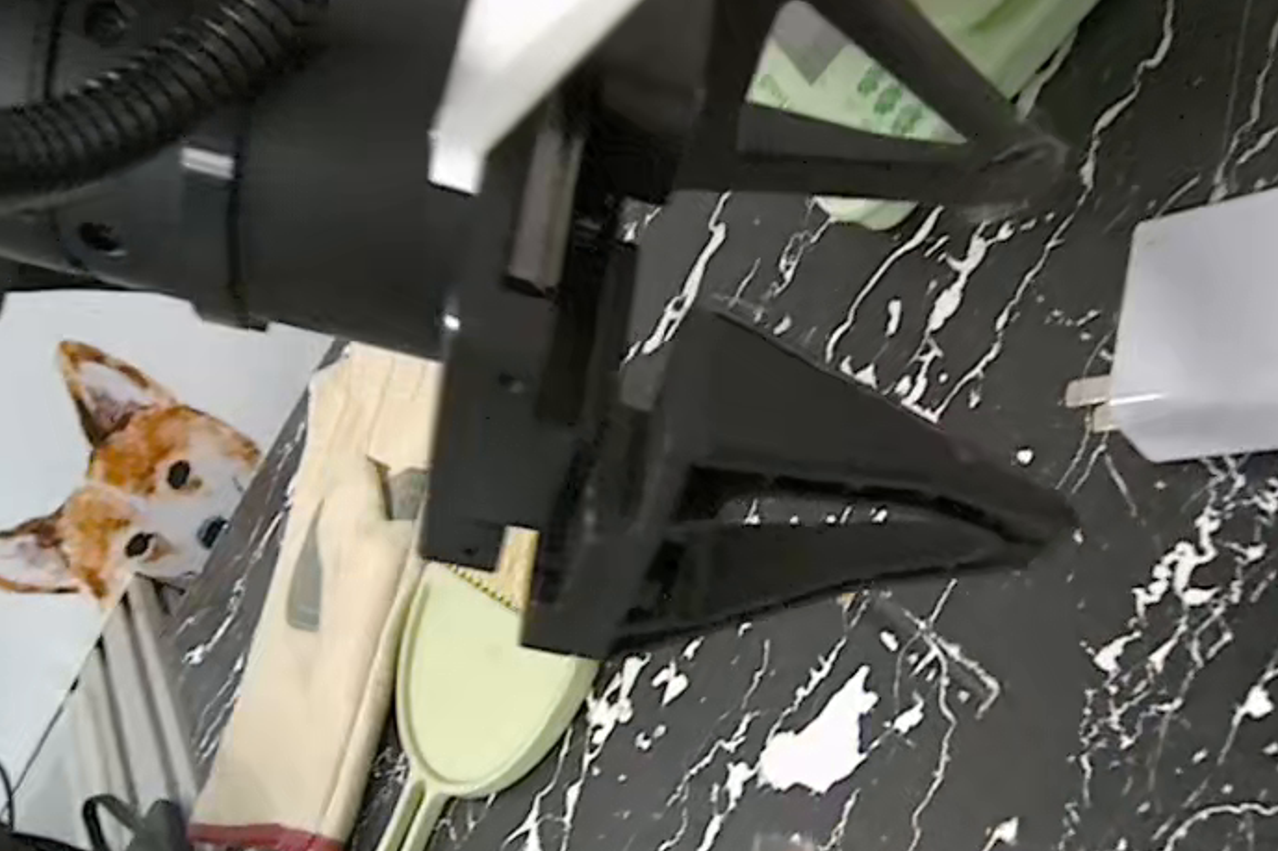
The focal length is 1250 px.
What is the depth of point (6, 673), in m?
0.752
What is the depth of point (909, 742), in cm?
31.6
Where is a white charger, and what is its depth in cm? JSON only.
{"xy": [1256, 323], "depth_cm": 26.0}
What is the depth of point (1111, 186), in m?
0.341
